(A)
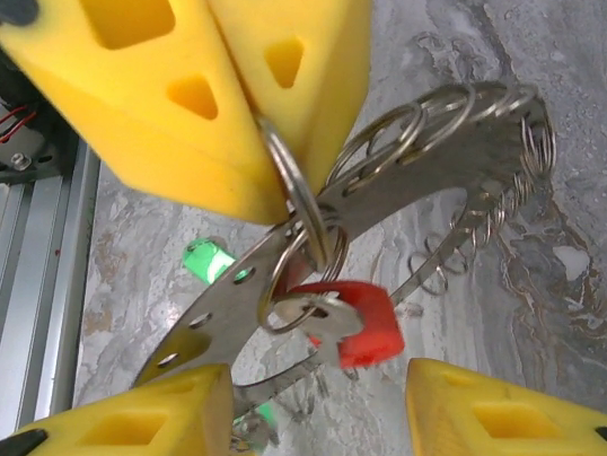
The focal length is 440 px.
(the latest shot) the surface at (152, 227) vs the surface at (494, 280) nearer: surface at (494, 280)
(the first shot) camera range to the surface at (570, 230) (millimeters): 258
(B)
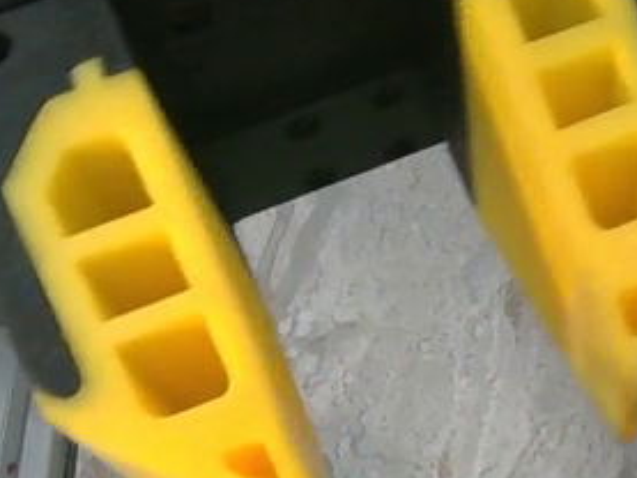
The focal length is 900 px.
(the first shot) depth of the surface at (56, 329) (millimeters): 273
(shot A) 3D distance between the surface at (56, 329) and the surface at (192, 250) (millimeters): 94
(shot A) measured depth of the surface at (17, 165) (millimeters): 332
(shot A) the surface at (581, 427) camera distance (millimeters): 63
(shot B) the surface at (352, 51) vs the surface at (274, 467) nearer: surface at (274, 467)
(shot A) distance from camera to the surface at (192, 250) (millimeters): 282
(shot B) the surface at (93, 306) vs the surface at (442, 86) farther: surface at (442, 86)
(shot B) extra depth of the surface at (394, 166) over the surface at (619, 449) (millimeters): 116
